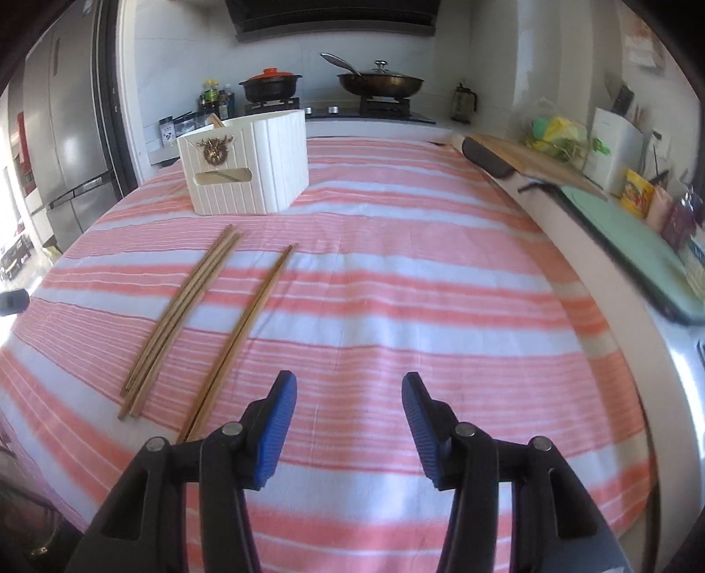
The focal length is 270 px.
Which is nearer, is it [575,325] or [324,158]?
[575,325]

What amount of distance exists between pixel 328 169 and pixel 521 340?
41.2cm

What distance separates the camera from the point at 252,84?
0.711 m

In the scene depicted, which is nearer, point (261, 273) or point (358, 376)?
point (358, 376)

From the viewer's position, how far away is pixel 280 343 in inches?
7.37

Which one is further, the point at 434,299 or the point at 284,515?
the point at 434,299

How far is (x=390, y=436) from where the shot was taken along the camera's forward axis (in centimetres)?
13.8

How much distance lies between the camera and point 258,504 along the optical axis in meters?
0.107

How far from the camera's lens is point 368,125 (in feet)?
2.111

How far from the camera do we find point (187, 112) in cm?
80.9

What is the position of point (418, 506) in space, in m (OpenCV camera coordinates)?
(0.037, 0.104, 0.108)

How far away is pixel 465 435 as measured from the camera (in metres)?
0.071

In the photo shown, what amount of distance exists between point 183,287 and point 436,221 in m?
0.294

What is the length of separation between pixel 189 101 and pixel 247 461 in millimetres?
1373

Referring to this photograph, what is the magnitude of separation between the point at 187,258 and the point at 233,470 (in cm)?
27.2

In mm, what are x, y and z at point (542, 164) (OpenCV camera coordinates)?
(364, -262, 357)

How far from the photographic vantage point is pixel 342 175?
41.7 centimetres

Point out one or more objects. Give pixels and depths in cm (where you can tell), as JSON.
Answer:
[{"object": "fridge", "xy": [66, 146]}, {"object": "black pot", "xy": [271, 88], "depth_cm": 73.5}, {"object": "cream utensil holder", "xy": [247, 163], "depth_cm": 27.5}, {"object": "pan", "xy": [379, 84], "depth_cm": 67.7}, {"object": "green mat", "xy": [639, 247]}, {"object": "cutting board", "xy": [529, 163], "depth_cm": 33.9}]
